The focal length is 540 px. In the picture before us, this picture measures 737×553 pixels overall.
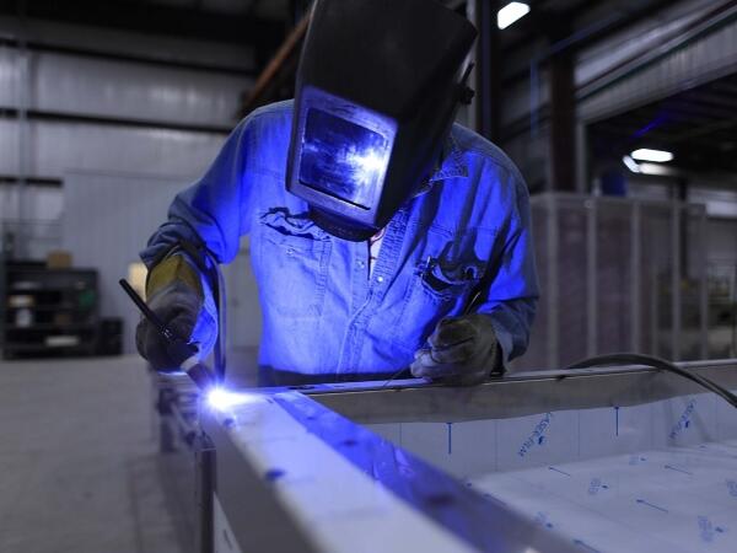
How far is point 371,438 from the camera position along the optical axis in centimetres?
51

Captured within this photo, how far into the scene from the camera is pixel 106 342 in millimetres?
7645

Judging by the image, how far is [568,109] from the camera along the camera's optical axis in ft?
17.9

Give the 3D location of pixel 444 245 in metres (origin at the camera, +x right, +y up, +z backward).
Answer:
(0.16, 0.07, -1.12)

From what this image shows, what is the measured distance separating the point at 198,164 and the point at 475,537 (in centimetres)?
999

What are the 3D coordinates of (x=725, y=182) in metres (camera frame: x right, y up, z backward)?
(6.75, 1.78, -10.17)

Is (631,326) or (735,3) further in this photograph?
(631,326)

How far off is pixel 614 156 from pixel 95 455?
5.84 meters

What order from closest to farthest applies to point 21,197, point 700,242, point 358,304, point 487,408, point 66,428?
point 487,408
point 358,304
point 66,428
point 700,242
point 21,197

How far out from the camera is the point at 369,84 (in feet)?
2.15

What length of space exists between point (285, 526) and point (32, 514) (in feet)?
8.69

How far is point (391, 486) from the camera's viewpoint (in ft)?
1.27

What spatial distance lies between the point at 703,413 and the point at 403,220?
0.70 meters

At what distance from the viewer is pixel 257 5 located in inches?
332

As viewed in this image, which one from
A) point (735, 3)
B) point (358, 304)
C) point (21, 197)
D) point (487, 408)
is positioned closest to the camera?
point (487, 408)

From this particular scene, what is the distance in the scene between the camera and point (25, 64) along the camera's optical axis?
8391 millimetres

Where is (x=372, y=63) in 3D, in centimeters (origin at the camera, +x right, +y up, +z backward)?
(1, 26, -66)

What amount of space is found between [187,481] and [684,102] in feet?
16.1

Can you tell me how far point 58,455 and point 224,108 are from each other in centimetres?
761

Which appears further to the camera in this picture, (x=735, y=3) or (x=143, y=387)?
(x=143, y=387)

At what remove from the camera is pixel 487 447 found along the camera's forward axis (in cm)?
84

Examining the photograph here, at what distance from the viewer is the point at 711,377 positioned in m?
1.10

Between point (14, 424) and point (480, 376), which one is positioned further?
point (14, 424)
